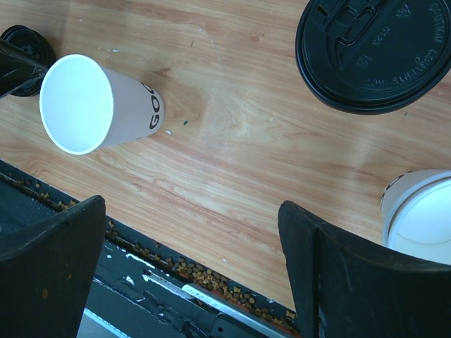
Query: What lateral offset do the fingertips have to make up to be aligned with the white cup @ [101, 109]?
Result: left 8.5 centimetres
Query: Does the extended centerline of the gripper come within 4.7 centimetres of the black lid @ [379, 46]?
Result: nope
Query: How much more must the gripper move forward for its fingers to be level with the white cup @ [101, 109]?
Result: 12.9 centimetres
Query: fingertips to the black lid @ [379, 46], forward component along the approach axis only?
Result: 8.1 centimetres
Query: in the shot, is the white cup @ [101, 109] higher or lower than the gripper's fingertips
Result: higher
